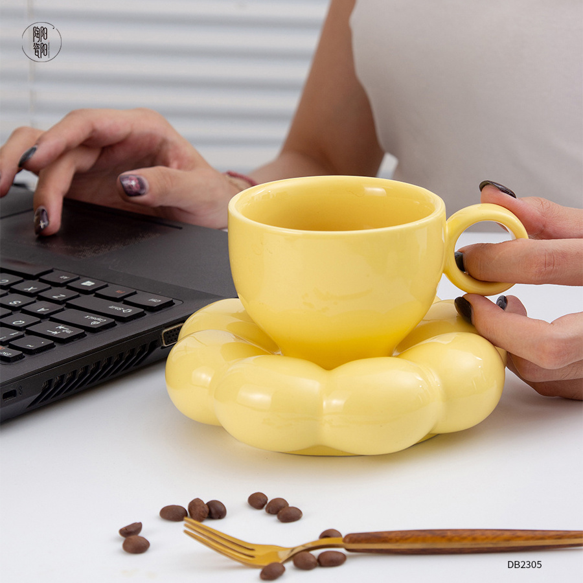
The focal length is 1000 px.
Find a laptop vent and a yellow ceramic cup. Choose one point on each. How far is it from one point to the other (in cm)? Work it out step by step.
Laptop vent: at (93, 374), depth ~ 44.4 cm
Yellow ceramic cup: at (345, 262), depth ~ 37.6 cm
Gap across the image ~ 11.8 cm
Depth gap = 44.4 - 37.6 = 6.8 cm
Distance = sqrt(gap across the image**2 + depth gap**2) = sqrt(11.8**2 + 6.8**2) = 13.6 cm
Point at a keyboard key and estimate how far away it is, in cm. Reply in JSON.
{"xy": [106, 308], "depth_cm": 47.6}
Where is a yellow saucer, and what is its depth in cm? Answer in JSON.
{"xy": [339, 394], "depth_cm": 37.4}
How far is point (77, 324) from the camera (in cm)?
45.7
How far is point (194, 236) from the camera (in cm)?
62.8
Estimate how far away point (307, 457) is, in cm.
39.9
